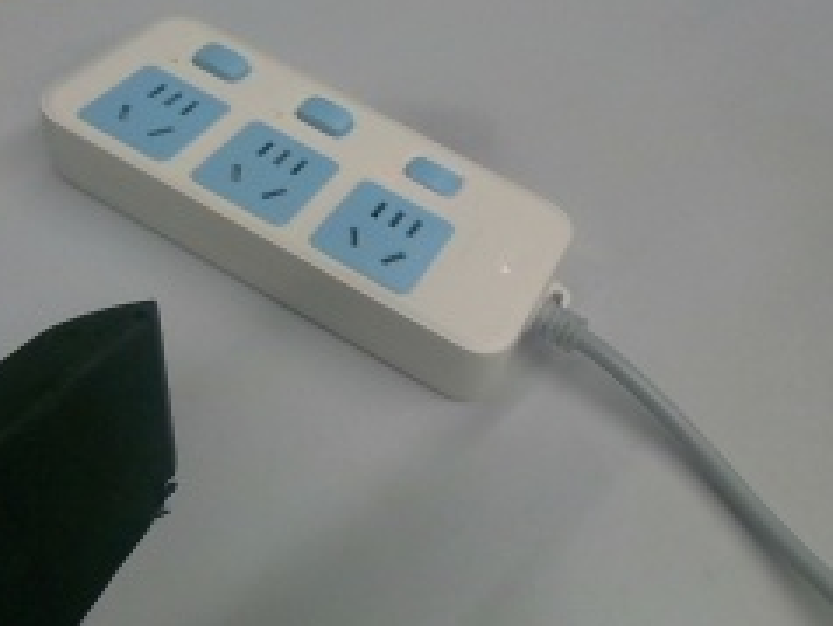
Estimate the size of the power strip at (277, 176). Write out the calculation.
Actual size ≈ 16.5 cm
Endpoints: (84, 69), (534, 318)
Size in pixels = √((534 - 84)² + (318 - 69)²) = 514 px
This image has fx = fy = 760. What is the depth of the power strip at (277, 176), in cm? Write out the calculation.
Depth = focal length × actual size / size in pixels = 760 × 16.5 / 514 = 24.4 cm
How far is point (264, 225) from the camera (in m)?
0.225
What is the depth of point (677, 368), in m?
0.267
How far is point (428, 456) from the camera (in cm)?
22.5
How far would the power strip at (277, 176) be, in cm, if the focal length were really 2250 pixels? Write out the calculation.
Depth = focal length × actual size / size in pixels = 2250 × 16.5 / 514 = 72.2 cm
